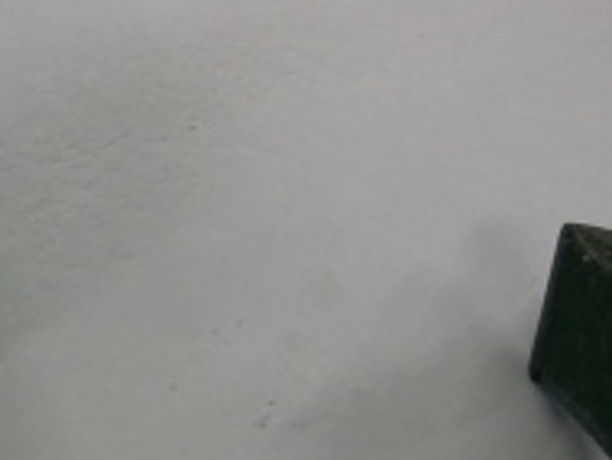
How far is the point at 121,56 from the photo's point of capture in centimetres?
12.1

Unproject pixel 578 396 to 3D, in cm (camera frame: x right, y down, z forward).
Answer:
(3.1, 2.0, 8.8)

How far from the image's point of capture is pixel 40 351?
0.093 metres

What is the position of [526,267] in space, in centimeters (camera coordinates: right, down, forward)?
(3.3, 0.6, 11.5)

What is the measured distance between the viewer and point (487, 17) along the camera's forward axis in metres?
0.141

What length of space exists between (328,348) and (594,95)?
70 millimetres

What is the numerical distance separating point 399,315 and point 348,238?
14 mm

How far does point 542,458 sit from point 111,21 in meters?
0.099

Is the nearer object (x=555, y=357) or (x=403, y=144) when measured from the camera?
(x=555, y=357)

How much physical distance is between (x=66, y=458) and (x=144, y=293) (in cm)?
2.6

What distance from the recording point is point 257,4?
0.133 m

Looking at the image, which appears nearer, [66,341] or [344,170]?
[66,341]

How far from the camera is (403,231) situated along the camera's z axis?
11.4cm

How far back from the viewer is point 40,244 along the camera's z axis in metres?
0.101

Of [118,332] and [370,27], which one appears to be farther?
[370,27]

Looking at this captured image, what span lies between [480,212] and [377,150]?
19 mm

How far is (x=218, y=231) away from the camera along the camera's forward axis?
0.107m

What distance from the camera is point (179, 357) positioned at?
96mm

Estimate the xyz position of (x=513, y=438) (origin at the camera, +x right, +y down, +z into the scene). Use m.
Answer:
(0.028, 0.029, 0.100)

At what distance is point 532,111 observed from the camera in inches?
5.16
